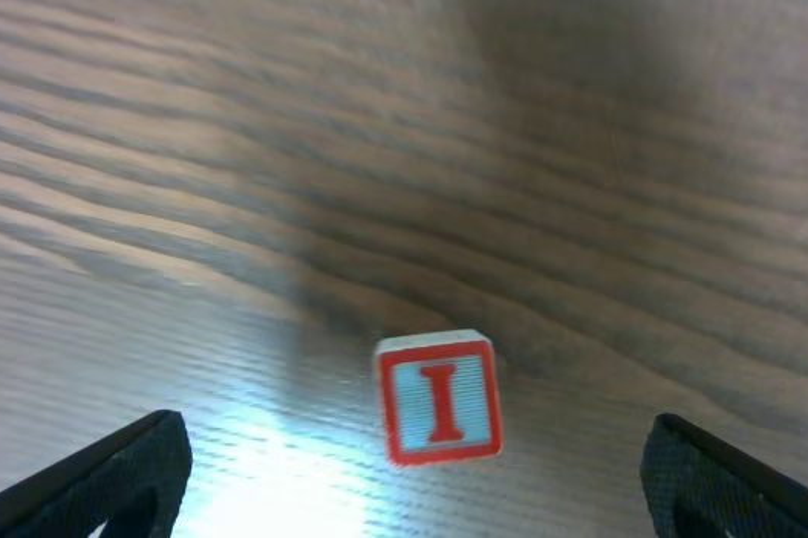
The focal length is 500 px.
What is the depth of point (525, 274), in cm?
15.9
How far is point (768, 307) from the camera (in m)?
0.161
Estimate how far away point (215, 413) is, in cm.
15.3
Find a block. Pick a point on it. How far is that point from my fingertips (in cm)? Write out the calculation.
Where the fingertips would meet: at (407, 438), depth ≈ 9.5 cm
Block: at (441, 407), depth ≈ 12.5 cm
Ahead = object depth − fingertip depth = 12.5 − 9.5 = 3.0 cm
Right of the fingertips ≈ 0.8 cm
Down from the fingertips ≈ 0.3 cm
Distance = √(ahead² + right² + down²) = √(3.0² + 0.8² + 0.3²) = 3.1 cm
